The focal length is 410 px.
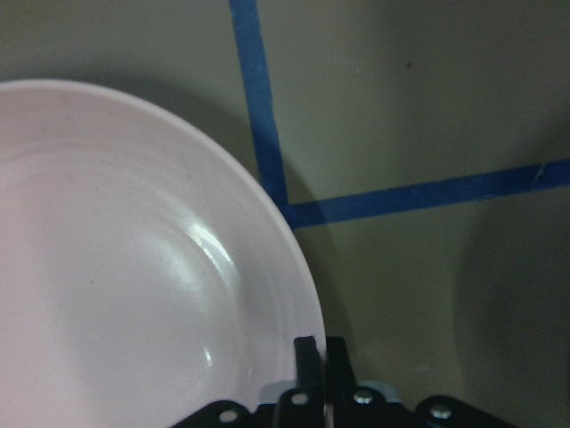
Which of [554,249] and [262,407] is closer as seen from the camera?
[262,407]

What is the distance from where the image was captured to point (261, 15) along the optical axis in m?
0.152

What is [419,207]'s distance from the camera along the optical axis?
16.3cm

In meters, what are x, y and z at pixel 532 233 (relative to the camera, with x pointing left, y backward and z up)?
(-0.096, -0.162, -0.007)

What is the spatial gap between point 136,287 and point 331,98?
0.107 metres

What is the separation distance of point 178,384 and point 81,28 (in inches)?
5.77

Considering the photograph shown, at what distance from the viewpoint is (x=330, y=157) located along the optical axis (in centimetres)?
16.1

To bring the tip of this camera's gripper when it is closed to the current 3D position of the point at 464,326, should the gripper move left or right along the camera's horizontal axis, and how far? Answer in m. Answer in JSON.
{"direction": "right", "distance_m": 0.061}

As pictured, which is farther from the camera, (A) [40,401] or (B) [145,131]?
(A) [40,401]

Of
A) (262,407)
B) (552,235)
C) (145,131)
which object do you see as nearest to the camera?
(262,407)

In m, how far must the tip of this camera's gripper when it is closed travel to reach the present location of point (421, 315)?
0.048

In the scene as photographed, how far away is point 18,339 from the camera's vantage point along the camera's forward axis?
0.171 metres

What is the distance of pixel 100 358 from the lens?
173 mm

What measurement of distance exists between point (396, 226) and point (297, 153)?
0.049 meters

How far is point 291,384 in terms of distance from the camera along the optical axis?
139mm

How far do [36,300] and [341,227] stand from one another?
12.7cm

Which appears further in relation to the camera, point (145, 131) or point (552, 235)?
point (552, 235)

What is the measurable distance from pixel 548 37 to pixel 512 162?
4.6cm

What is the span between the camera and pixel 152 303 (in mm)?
166

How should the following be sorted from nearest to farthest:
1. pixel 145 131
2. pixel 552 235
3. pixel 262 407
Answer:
pixel 262 407 < pixel 145 131 < pixel 552 235

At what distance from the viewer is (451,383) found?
0.580 ft

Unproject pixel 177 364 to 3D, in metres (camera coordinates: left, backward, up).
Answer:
(0.046, -0.172, -0.062)

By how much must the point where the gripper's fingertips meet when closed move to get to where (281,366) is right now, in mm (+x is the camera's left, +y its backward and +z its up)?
(15, 0, -1)

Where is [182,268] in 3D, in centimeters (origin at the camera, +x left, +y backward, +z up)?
(4.2, -16.3, -2.1)

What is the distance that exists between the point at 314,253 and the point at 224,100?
70 mm

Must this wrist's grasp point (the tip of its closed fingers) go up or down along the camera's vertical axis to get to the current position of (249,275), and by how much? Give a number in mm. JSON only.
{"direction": "up", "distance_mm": 34}

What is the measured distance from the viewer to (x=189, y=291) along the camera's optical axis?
0.542 feet
